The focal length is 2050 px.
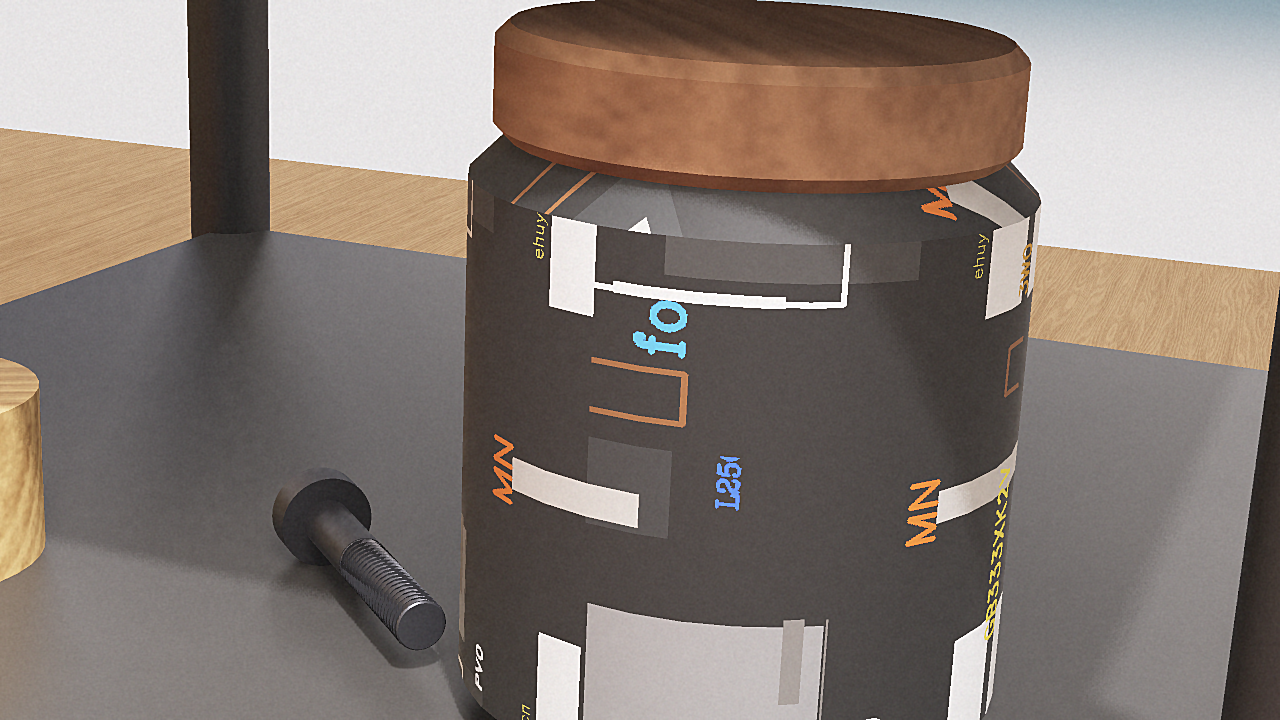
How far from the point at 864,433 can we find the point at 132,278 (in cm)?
30.5

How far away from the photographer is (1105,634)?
32.5 centimetres

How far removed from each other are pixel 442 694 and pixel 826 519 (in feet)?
0.241

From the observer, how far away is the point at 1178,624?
1.082ft

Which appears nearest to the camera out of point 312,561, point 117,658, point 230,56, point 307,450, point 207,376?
point 117,658

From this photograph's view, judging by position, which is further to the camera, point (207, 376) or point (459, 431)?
point (207, 376)

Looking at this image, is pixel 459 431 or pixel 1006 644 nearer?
pixel 1006 644

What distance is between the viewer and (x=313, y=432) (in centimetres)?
40.2

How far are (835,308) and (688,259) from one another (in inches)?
0.72

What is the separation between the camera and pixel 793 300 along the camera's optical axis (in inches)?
9.46

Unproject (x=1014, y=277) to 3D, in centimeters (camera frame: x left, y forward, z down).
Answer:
(-4.7, 25.8, -1.0)

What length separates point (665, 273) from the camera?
0.241 meters

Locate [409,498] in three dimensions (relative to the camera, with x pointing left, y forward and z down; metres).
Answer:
(0.042, 0.370, 0.025)

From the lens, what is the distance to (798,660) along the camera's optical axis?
254mm

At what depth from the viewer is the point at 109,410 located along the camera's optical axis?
1.345ft

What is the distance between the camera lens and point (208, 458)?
1.264 feet

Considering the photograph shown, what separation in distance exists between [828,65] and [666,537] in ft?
0.197
